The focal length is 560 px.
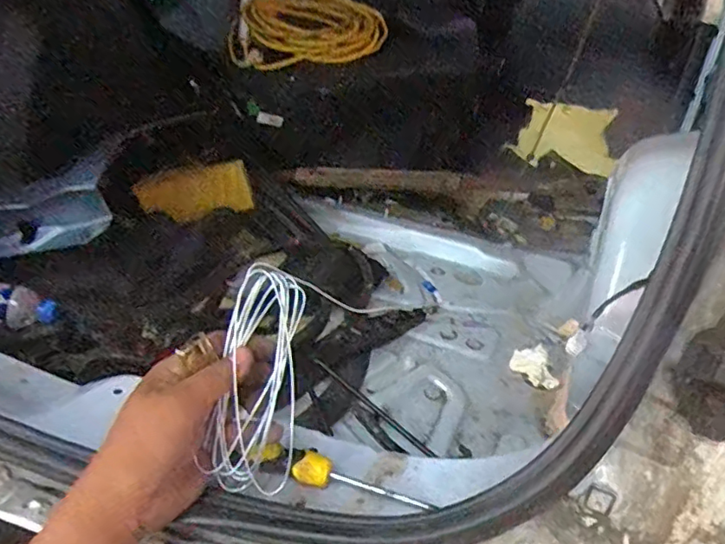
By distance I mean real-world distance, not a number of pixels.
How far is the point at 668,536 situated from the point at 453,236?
3.512ft

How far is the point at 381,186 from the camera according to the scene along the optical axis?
4.605 ft

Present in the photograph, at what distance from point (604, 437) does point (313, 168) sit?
104.0 centimetres

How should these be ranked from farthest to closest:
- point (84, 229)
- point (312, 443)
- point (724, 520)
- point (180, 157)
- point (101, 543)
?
point (180, 157) > point (84, 229) > point (312, 443) > point (724, 520) > point (101, 543)

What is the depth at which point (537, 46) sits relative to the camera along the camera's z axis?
156.9 cm

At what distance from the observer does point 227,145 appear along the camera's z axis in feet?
3.912

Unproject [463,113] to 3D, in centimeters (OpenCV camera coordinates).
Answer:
(29.2, -45.4, 160.0)

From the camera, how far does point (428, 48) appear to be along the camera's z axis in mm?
1472

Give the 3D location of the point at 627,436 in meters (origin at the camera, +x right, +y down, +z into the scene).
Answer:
(0.197, 0.121, 0.406)

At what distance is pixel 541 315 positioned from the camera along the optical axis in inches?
43.01

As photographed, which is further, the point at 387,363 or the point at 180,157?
the point at 180,157

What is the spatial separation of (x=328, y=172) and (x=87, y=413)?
88.2cm

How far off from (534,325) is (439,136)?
72.6 cm

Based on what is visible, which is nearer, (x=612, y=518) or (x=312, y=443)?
(x=612, y=518)

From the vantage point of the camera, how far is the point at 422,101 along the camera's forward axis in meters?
1.534

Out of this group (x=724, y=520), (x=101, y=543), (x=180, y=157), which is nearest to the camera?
(x=101, y=543)

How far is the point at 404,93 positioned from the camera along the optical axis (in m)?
1.484

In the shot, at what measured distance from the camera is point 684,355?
384 mm

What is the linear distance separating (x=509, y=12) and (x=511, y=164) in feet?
1.374

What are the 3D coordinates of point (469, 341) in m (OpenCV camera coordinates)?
(0.193, 0.125, 1.000)

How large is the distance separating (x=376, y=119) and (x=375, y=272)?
1.762ft

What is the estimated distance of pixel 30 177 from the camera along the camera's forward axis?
74.3cm

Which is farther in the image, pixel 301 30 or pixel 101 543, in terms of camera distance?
pixel 301 30
